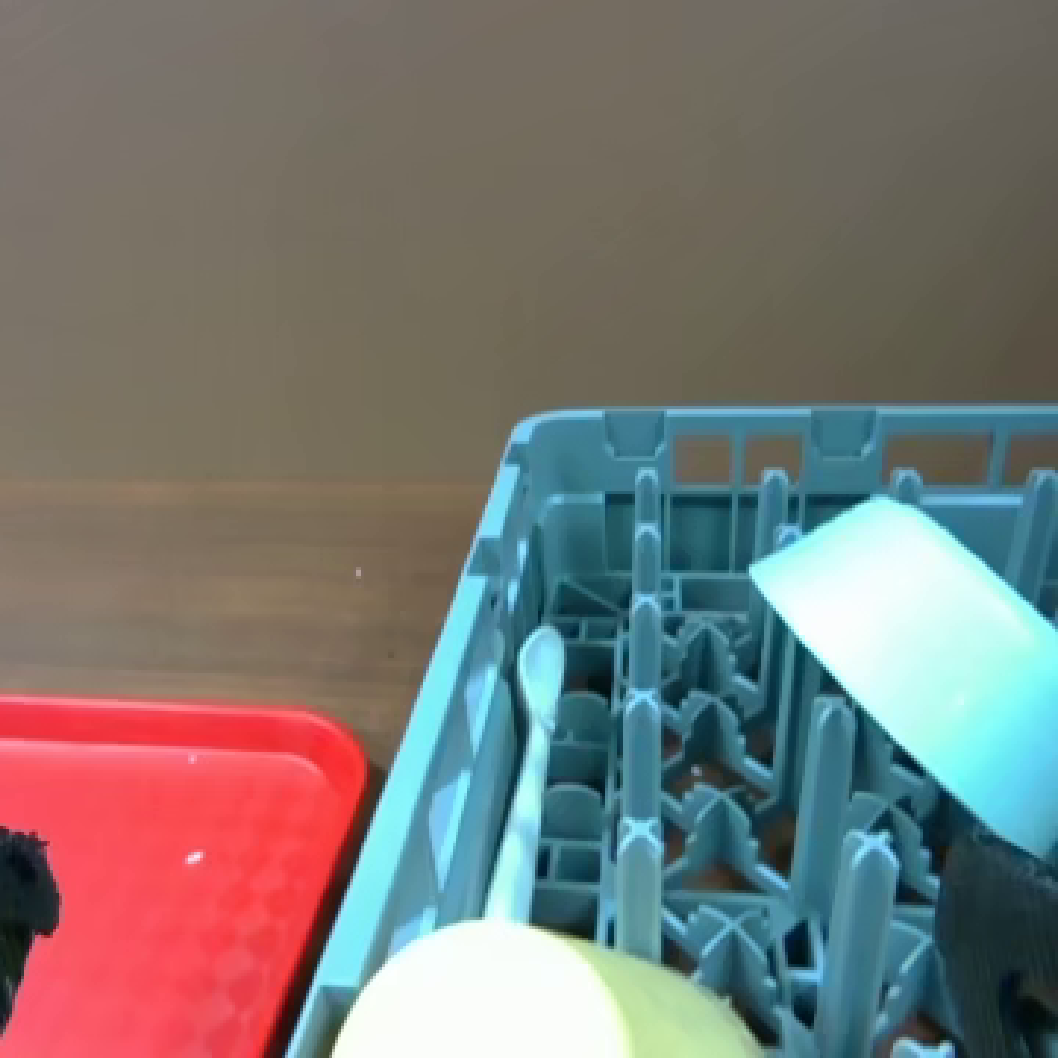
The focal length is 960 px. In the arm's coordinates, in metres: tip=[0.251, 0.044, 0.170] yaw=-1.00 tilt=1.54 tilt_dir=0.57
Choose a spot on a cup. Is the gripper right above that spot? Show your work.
Cup: pixel (953, 662)
Where the gripper would land: below the image
Error right in the image ~ 0.118 m
Error up in the image ~ 0.139 m
Image right, in the arm's axes = (cos(yaw), sin(yaw)) = (cos(-1.00), sin(-1.00)) = (0.540, -0.841)
Image up, in the arm's axes = (-sin(yaw), cos(yaw)) = (0.841, 0.540)
Move = error right * image right + error up * image up = 0.118 * (0.540, -0.841) + 0.139 * (0.841, 0.540) = (0.181, -0.024) m
New position = tip + move = (0.251, 0.044) + (0.181, -0.024) = (0.432, 0.020) m
Length of the move = sqrt(0.181**2 + (-0.024)**2) = 0.183 m
Lined up (within 0.02 m)? 0.183 >= 0.02, so no
